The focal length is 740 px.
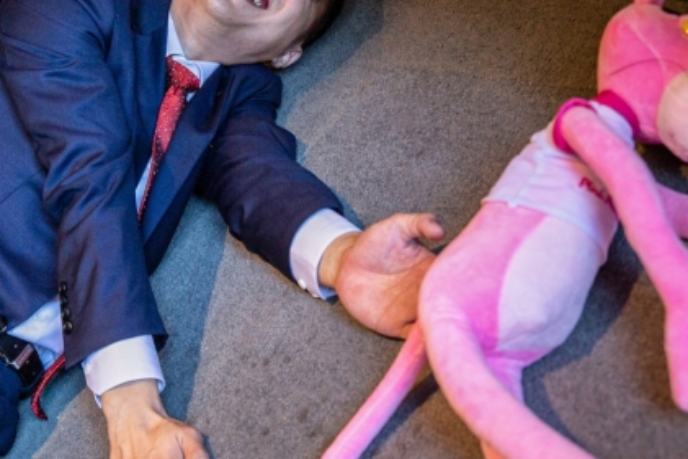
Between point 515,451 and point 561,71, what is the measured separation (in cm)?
55

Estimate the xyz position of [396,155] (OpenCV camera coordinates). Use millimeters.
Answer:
(71, -102, 1039)

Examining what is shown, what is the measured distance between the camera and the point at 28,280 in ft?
3.17

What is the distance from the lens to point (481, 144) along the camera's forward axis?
3.21 feet

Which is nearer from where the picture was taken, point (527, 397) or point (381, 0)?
point (527, 397)

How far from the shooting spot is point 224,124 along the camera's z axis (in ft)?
3.62

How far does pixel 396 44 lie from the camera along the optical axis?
1.18 meters

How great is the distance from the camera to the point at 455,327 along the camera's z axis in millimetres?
686

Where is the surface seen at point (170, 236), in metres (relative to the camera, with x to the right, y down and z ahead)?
(-0.26, 0.01, 1.10)

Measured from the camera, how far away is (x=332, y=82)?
1201 mm

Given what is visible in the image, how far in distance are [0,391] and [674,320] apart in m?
0.83

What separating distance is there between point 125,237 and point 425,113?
1.48 ft

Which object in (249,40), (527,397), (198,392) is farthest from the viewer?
(249,40)

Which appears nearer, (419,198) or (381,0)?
(419,198)

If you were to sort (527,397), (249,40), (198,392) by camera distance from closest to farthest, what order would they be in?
(527,397)
(198,392)
(249,40)

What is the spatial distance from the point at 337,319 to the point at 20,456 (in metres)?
0.48

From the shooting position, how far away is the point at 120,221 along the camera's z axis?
92 centimetres

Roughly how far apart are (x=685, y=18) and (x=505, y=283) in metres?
0.34

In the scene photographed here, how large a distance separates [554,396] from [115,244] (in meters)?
0.53

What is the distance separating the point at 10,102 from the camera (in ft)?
3.39

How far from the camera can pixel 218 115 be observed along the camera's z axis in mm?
1076

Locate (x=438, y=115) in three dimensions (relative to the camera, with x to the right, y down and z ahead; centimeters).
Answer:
(13, -16, 104)

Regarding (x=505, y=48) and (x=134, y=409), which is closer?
(x=134, y=409)
